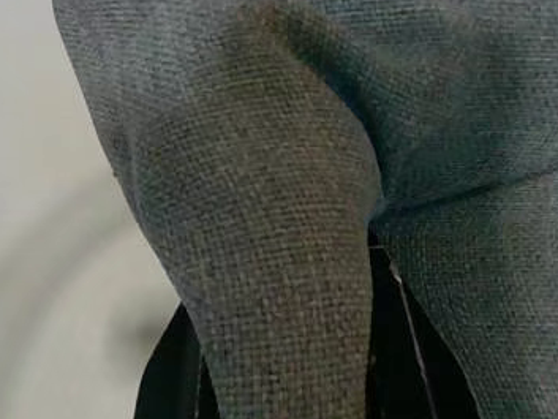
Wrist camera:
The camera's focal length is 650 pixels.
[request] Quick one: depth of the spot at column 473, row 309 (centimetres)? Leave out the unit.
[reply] 10.1
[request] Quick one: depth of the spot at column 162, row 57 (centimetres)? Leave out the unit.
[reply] 7.0
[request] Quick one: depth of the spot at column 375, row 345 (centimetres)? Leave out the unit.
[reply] 7.0
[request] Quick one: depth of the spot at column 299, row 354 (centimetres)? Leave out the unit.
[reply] 6.4
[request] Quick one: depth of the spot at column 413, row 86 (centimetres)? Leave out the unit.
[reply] 8.4
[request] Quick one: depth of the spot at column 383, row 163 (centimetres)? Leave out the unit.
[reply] 9.2
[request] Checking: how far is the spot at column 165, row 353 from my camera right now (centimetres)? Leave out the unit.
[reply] 6.8
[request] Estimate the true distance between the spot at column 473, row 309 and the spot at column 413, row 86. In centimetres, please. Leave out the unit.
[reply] 3.7
